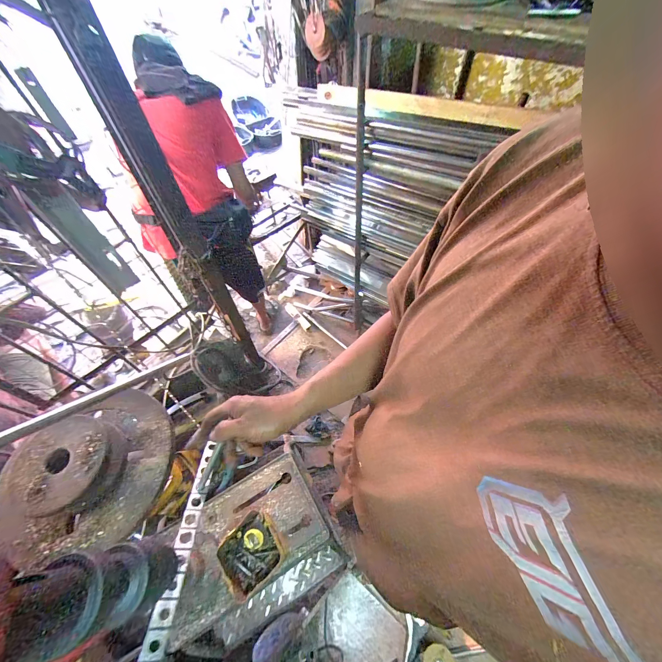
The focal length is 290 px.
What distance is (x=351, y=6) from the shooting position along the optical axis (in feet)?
3.300

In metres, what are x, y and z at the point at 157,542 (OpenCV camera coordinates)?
(-0.401, 0.488, 0.666)

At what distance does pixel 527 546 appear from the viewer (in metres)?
0.152

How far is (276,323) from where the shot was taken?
1652 millimetres

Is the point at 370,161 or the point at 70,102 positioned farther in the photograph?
the point at 370,161

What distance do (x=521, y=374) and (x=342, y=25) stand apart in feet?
4.549

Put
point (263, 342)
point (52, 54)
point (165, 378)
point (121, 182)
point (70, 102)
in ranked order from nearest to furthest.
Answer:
point (52, 54) < point (70, 102) < point (121, 182) < point (165, 378) < point (263, 342)

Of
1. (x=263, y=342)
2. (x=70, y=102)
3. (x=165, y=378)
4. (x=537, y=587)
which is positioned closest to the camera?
(x=537, y=587)

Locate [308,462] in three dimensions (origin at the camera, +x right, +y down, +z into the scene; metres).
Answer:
(-0.093, 0.544, 1.193)

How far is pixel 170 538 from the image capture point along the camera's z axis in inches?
26.86

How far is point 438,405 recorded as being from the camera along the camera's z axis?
22.2 centimetres

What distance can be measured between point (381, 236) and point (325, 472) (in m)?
0.959

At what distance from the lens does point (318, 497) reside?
1.122 meters

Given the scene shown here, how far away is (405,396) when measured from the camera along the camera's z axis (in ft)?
0.875

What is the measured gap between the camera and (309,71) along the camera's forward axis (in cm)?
116.7

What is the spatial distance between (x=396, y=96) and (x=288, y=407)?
2.665 ft

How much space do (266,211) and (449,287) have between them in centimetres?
151.0

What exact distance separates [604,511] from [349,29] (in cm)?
151.6

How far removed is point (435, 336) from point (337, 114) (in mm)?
818

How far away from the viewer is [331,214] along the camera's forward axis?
111.5cm

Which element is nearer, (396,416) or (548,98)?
(396,416)

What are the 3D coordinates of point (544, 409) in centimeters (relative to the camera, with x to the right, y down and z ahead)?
(11.3, 4.2, 15.4)

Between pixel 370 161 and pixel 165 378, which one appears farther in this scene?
pixel 165 378
